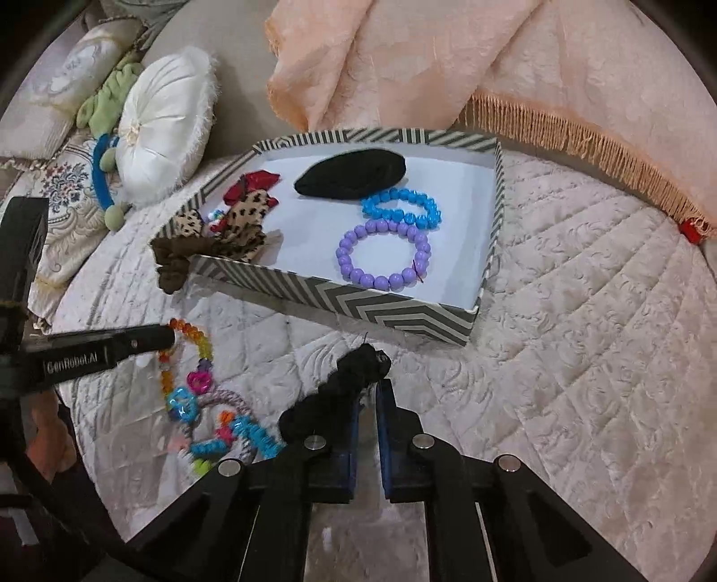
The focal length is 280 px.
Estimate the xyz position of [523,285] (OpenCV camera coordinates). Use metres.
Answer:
(0.108, -0.022, 0.161)

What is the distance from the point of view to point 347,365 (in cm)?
12.6

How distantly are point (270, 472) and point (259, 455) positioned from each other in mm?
75

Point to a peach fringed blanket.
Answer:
(448, 63)

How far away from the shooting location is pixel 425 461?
0.229 ft

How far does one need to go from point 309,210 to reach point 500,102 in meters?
0.259

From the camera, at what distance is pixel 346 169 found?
0.232 metres

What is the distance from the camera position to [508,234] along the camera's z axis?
188 millimetres

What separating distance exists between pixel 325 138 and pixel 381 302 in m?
0.278

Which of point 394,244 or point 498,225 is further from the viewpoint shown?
point 394,244

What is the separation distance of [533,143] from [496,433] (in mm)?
325

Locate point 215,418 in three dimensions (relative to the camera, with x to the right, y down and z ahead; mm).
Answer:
(-91, 63, 148)

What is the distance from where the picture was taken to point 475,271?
17.2 cm

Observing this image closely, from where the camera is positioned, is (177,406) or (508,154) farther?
(508,154)

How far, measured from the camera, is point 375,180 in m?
0.213

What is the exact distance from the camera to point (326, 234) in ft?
0.725

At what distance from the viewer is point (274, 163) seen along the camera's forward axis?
34.5 centimetres

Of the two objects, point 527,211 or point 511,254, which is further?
point 527,211
